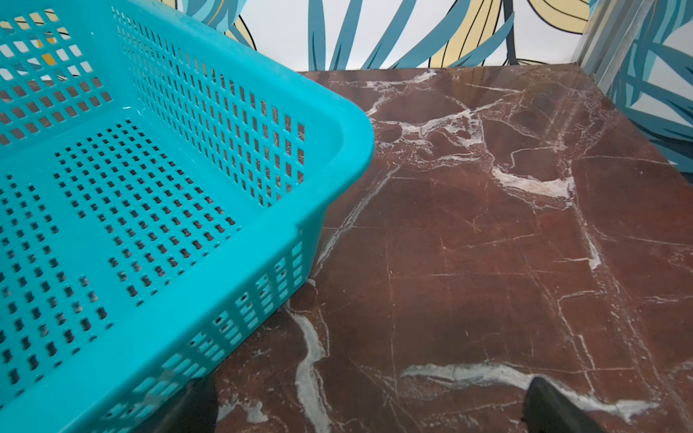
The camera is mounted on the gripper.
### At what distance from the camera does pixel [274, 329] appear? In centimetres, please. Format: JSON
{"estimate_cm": 19.7}

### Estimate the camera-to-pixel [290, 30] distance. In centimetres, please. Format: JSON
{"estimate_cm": 39.3}

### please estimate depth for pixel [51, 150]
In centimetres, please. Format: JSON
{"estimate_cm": 30.8}

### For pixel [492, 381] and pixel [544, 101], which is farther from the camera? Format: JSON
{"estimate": "pixel [544, 101]"}

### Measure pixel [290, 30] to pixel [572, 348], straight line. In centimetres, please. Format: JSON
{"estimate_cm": 40.8}

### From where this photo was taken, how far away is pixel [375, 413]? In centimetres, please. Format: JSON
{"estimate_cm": 16.5}

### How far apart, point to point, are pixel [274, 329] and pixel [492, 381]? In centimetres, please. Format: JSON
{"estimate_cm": 12.6}

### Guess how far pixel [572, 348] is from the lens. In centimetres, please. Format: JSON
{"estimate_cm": 17.7}

